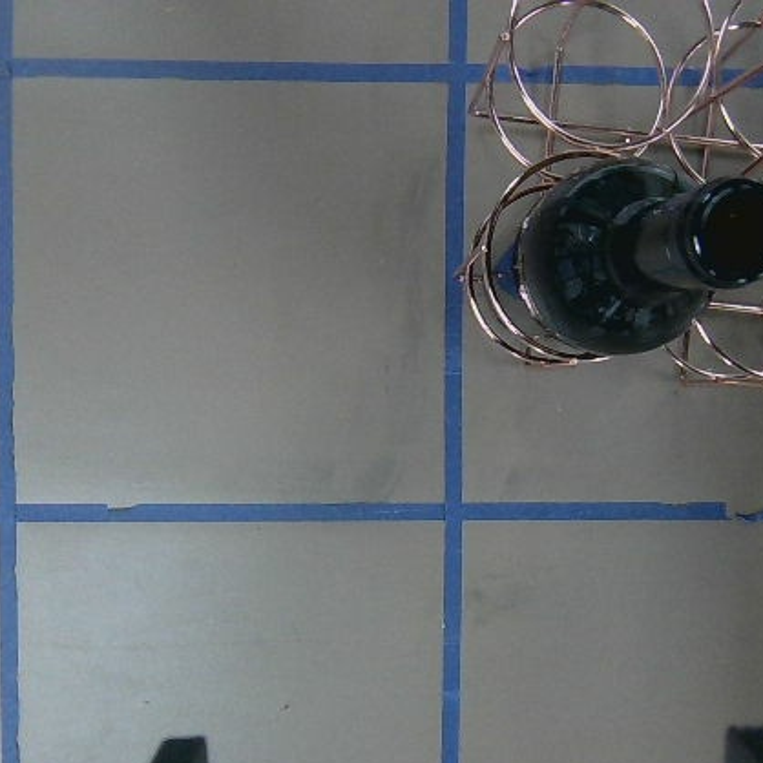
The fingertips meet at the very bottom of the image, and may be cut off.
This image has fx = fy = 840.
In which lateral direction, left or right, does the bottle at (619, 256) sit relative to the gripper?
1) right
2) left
1
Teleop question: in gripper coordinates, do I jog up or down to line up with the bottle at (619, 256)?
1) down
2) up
2
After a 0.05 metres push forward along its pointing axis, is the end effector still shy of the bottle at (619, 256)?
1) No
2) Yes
2
